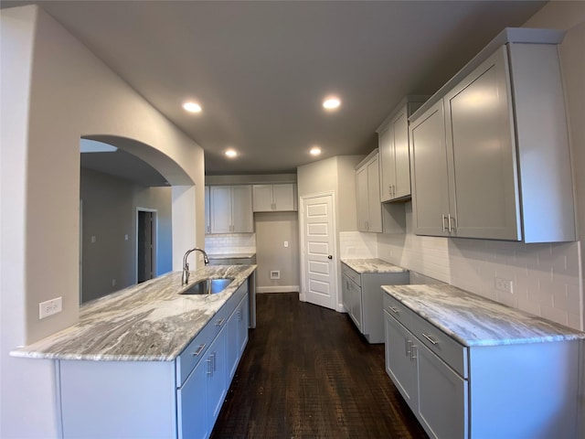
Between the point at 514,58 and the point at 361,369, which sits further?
the point at 361,369

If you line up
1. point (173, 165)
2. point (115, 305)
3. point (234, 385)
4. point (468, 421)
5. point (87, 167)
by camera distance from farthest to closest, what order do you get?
point (87, 167)
point (173, 165)
point (234, 385)
point (115, 305)
point (468, 421)

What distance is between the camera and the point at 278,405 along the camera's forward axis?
6.74 feet

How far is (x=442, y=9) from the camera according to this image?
4.53 ft

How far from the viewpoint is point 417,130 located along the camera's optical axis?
214 centimetres

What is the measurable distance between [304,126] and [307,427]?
2879 millimetres

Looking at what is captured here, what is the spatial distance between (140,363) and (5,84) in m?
1.57

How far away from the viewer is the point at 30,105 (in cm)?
127

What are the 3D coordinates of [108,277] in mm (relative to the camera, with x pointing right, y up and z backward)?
(-3897, -1228, -5242)

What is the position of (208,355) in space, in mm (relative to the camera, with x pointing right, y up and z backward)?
(-550, -893, -1630)

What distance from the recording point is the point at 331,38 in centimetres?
158

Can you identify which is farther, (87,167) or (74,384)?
(87,167)

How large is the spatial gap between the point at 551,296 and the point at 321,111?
2266 mm

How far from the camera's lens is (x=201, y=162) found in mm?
3598

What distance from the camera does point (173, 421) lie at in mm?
1189

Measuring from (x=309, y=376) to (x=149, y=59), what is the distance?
118 inches

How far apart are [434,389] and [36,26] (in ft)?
9.93

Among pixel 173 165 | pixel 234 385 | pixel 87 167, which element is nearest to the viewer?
pixel 234 385

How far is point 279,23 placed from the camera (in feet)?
4.76

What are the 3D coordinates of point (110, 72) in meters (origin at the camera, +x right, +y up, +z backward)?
(-1.34, 1.08, -1.82)

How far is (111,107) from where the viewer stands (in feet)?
5.98

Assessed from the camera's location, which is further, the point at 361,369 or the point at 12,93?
the point at 361,369

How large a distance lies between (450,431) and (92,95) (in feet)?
9.71
